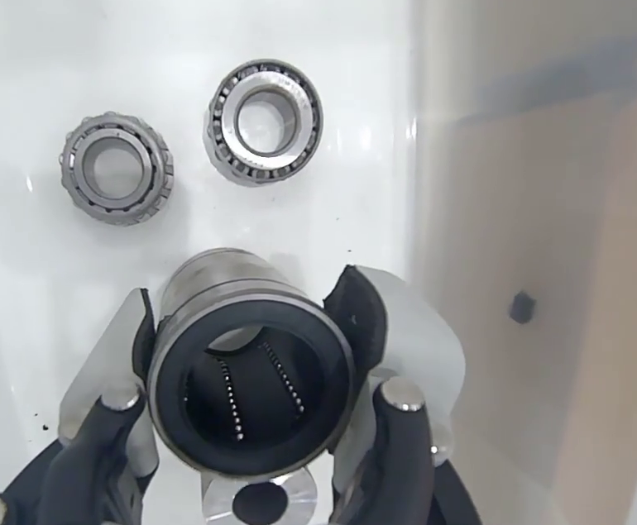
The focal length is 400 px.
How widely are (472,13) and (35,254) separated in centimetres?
17.0

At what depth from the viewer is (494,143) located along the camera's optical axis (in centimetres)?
13.6

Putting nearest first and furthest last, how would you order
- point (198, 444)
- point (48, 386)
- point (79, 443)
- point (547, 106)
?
1. point (79, 443)
2. point (198, 444)
3. point (547, 106)
4. point (48, 386)

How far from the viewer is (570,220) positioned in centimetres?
11.3

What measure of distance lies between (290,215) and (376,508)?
0.110m

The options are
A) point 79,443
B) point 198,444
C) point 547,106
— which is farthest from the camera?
point 547,106

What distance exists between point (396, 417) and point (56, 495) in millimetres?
66

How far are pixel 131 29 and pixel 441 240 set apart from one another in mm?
135

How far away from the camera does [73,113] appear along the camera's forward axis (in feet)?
0.413

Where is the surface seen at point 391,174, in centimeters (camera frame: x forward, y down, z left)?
(16.5, -3.4, -2.7)

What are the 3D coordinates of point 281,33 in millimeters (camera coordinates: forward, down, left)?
(143, -81, 13)

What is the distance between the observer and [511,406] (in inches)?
5.38

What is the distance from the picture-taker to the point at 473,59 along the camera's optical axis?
0.141 meters

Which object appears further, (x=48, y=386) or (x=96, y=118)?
(x=48, y=386)

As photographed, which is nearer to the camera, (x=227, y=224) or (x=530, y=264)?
(x=530, y=264)

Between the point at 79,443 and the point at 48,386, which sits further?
the point at 48,386

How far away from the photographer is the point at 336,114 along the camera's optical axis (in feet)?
0.505

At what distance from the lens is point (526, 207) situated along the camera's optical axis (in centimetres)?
12.6

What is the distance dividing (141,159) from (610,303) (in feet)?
0.449

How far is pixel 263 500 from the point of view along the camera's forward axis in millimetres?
120

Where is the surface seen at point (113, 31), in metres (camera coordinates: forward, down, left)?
(0.126, -0.079, 0.069)

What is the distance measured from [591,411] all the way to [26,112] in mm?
193

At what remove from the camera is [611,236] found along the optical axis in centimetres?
10.3
